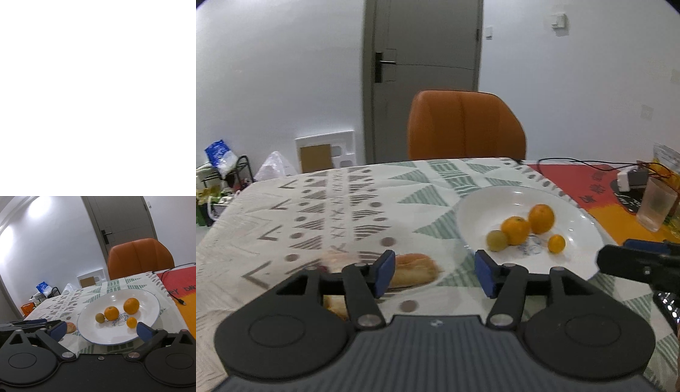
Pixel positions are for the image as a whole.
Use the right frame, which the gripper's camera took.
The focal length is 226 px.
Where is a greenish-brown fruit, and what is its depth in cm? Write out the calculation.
Position in the image: (496, 241)
Edges: (485, 243), (506, 238)
Span in pixels = √((506 − 485)² + (243 − 238)²) = 22 px
True span ≈ 2.6 cm
Depth = focal length × true span / span in pixels = 226 × 2.6 / 22 = 26.7 cm
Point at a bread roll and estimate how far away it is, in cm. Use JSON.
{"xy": [411, 270], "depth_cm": 22.9}
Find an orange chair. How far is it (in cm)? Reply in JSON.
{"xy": [465, 125], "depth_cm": 79.8}
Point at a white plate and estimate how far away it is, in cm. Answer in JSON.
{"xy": [582, 256], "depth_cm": 24.1}
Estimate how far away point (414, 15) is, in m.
1.199
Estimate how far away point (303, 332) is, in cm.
4.8
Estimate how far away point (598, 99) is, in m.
0.695
